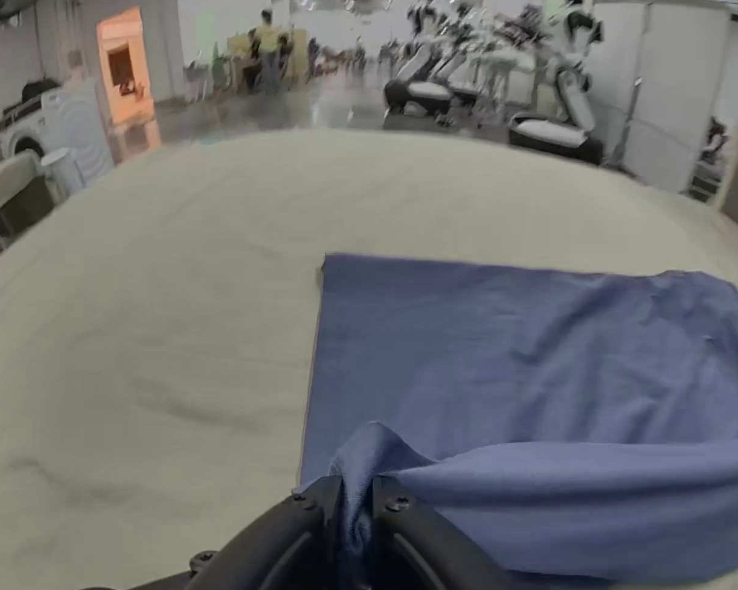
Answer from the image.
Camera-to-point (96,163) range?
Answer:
Close to 1.88 m.
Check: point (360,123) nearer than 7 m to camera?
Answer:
Yes
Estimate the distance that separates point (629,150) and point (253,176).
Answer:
About 3.52 m, straight-line.
